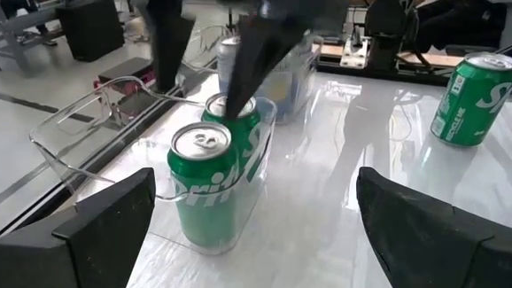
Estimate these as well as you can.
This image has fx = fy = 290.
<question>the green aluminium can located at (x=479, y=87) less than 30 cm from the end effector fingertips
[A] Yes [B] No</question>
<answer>B</answer>
